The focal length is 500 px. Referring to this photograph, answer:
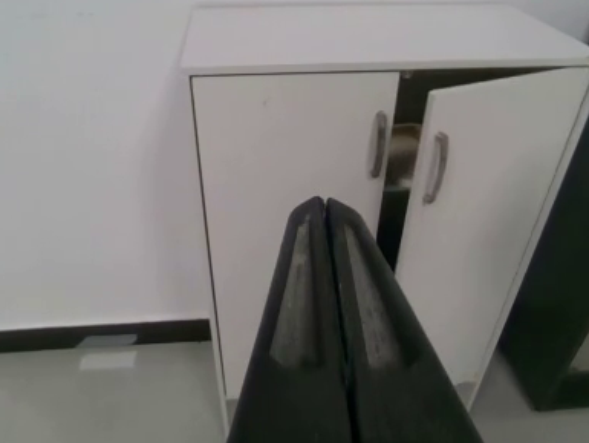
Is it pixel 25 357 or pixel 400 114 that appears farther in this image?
pixel 25 357

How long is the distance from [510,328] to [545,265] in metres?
0.218

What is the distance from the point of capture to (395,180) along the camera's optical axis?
744mm

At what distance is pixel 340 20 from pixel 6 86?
0.558 m

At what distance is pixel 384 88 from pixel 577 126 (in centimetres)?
27.8

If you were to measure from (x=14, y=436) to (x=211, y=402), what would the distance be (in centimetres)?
40.9

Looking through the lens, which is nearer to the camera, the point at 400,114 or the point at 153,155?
the point at 400,114

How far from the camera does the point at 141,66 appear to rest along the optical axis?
0.835m

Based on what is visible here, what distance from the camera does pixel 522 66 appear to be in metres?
0.642

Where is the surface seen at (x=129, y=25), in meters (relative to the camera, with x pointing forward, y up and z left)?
(0.795, 0.313, 0.264)

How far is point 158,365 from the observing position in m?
1.149

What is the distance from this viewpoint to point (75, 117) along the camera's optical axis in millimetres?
868

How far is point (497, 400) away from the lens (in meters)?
1.114

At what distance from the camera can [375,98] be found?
63.6 centimetres

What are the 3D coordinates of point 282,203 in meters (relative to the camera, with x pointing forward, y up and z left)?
(0.708, 0.026, 0.017)

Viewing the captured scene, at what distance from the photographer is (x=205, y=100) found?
0.607m

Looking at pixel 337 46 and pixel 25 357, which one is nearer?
pixel 337 46

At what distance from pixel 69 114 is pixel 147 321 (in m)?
0.523

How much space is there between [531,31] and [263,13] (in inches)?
15.58

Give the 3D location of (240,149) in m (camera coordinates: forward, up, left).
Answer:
(0.652, 0.094, 0.070)

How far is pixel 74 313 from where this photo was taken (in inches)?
44.45
